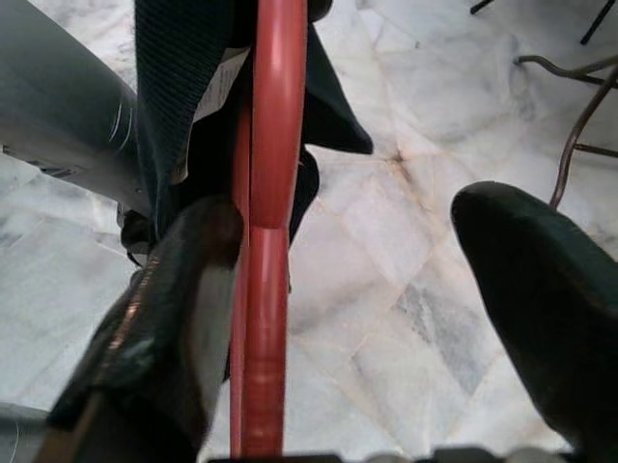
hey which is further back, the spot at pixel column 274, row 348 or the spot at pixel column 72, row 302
spot at pixel column 72, row 302

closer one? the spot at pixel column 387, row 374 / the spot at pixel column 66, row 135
spot at pixel column 66, row 135

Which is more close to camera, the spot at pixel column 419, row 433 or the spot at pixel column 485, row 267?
spot at pixel column 485, row 267

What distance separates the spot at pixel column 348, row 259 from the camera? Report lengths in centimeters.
88.6

